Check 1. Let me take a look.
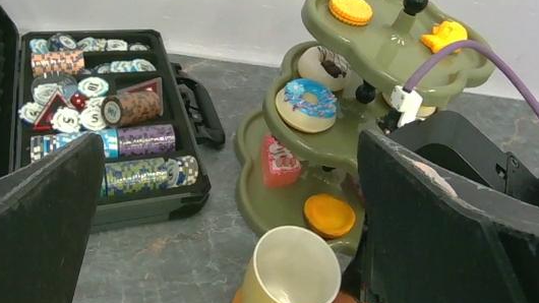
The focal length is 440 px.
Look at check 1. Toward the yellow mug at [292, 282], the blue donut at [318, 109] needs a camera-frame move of 3.3 centimetres left, 17.3 centimetres down and 3.8 centimetres back.
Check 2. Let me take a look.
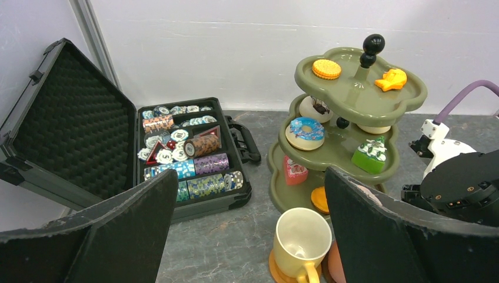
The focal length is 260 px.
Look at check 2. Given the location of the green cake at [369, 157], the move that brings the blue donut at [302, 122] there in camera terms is 10.0 centimetres right, 6.1 centimetres down and 4.8 centimetres back.
